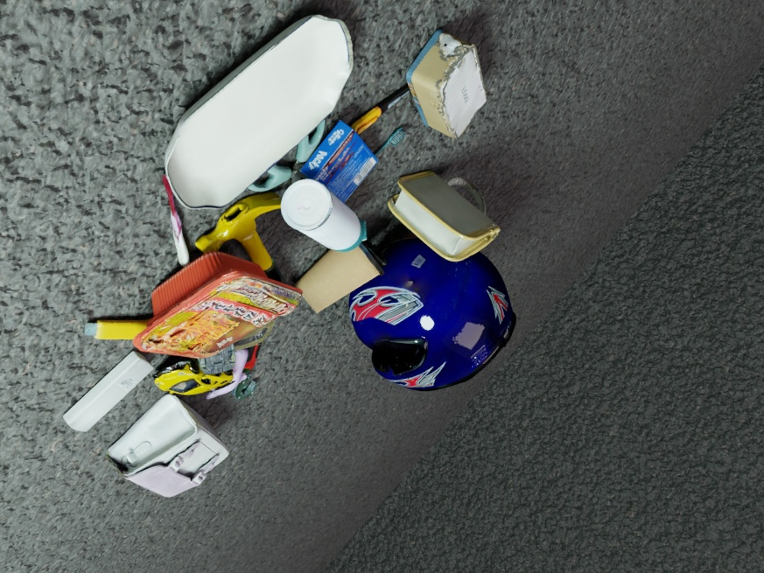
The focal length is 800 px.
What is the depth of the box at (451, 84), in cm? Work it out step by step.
Edge pixels: (475, 47), (422, 121)
Physical size parallel to the image plane ≈ 12.9 cm
Apparent size = sqrt((475 - 422)^2 + (121 - 47)^2) = 91 px
Depth = focal length * physical size / apparent size = 800 * 12.9 / 91 = 113.4 cm
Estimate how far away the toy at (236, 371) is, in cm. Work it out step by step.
Edge pixels: (245, 348), (213, 398)
Physical size parallel to the image plane ≈ 9.7 cm
Apparent size = sqrt((245 - 213)^2 + (398 - 348)^2) = 59 px
Depth = focal length * physical size / apparent size = 800 * 9.7 / 59 = 131.5 cm
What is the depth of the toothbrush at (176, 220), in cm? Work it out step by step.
Edge pixels: (166, 175), (184, 266)
Physical size parallel to the image plane ≈ 11.1 cm
Apparent size = sqrt((184 - 166)^2 + (266 - 175)^2) = 93 px
Depth = focal length * physical size / apparent size = 800 * 11.1 / 93 = 95.5 cm
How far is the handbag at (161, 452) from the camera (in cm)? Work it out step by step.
Edge pixels: (132, 482), (200, 415)
Physical size parallel to the image plane ≈ 15.5 cm
Apparent size = sqrt((200 - 132)^2 + (482 - 415)^2) = 95 px
Depth = focal length * physical size / apparent size = 800 * 15.5 / 95 = 130.5 cm
